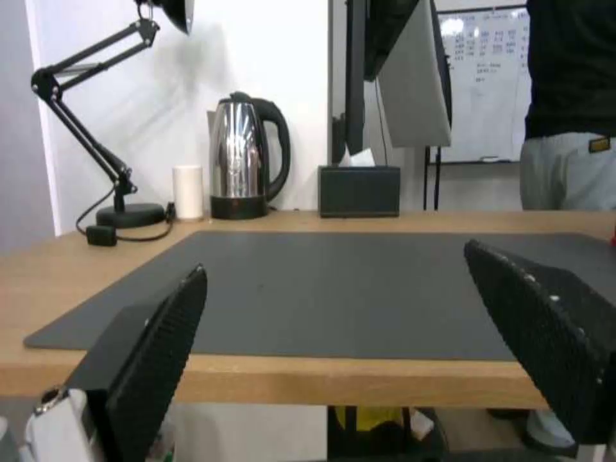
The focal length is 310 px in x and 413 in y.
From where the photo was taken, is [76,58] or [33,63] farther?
[33,63]

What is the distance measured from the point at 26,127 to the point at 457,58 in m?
2.620

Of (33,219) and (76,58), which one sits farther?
(33,219)

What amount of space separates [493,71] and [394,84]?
104.3cm

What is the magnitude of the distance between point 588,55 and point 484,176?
5.926 feet

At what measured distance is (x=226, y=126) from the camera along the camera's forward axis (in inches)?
29.18

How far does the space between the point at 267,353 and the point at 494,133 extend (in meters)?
2.772

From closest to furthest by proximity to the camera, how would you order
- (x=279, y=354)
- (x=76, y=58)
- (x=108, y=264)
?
(x=279, y=354), (x=108, y=264), (x=76, y=58)

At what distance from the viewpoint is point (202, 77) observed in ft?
2.834

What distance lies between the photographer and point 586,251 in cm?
49.8

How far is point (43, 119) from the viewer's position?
0.895 meters

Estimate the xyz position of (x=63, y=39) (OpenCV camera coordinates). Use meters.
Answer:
(-0.682, -0.405, 0.863)

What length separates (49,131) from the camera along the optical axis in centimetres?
89.9

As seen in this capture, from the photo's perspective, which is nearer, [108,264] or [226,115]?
[108,264]

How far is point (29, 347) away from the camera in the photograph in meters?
0.236

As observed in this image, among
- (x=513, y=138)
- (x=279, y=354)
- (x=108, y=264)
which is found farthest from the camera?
(x=513, y=138)

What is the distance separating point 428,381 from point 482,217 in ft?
2.315

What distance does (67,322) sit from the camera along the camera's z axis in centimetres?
27.3

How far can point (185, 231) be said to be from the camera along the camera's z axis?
64.2 cm

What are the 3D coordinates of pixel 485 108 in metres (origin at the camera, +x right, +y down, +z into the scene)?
(1.399, -0.733, 2.434)

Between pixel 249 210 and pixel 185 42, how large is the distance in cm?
40.8

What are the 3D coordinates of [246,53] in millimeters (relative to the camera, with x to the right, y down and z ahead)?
(-167, -365, 846)

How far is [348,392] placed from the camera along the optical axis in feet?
0.687
